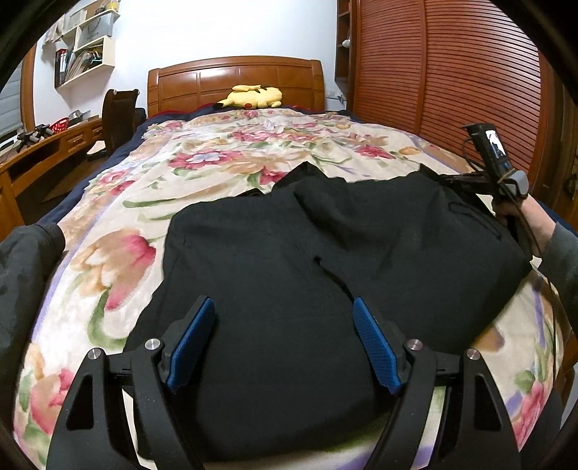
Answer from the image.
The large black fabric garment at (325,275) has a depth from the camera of 166 mm.
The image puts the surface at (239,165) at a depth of 496 mm.
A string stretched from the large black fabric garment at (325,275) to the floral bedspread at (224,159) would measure 485 mm.
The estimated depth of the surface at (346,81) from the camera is 1448 mm.
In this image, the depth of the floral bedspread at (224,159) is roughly 541 mm.
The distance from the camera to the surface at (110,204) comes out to 353 mm.
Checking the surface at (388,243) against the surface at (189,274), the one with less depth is the surface at (189,274).
